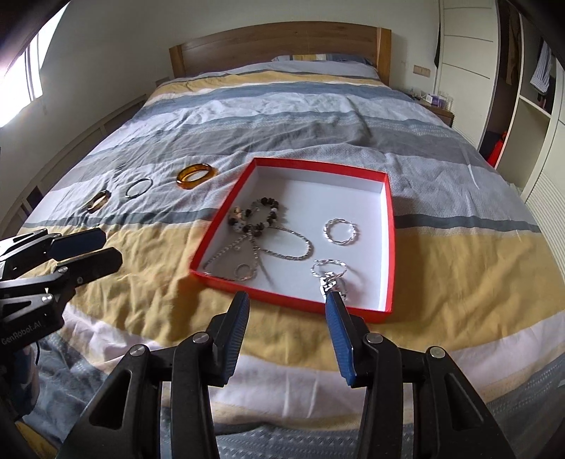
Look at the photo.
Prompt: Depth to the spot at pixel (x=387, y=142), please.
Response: about 16.4 inches

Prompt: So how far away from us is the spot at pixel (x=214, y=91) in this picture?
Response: about 39.8 inches

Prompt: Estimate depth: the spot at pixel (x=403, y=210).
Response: about 11.0 inches

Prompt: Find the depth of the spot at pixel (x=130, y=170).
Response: about 17.4 inches

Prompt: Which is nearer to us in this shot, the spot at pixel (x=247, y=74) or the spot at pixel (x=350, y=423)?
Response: the spot at pixel (x=350, y=423)

